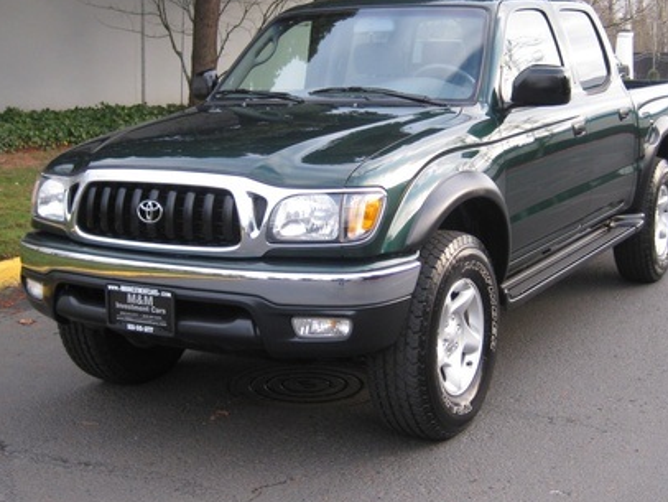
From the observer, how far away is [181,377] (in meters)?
5.18

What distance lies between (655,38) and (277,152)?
52.2 meters

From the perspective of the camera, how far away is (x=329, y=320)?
371 centimetres

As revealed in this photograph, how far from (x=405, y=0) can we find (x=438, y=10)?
0.85ft

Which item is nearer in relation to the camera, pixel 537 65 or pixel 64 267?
pixel 64 267

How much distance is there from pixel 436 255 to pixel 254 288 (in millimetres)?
805

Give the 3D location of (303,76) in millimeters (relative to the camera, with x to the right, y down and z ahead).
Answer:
(-163, -934, 5339)

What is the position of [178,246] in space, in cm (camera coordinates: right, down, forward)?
(-61, -2, 392)

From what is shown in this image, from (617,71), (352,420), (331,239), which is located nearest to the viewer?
(331,239)

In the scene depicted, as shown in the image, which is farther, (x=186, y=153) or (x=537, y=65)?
(x=537, y=65)

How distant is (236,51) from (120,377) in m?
15.6

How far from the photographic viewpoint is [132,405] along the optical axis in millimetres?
4774

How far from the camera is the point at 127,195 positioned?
4.10 metres

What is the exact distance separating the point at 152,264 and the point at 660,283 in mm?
4413

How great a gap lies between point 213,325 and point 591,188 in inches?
115

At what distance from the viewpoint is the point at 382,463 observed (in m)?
4.11

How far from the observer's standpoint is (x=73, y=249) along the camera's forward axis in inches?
165

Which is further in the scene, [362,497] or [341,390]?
[341,390]

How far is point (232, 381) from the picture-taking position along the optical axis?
5.08 m

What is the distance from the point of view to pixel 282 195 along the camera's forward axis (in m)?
3.79

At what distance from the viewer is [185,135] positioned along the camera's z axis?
4426mm

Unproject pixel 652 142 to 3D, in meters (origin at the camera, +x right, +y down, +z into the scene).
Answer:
(2.17, -0.74, 6.82)

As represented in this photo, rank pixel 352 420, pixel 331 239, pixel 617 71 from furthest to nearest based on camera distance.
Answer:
1. pixel 617 71
2. pixel 352 420
3. pixel 331 239
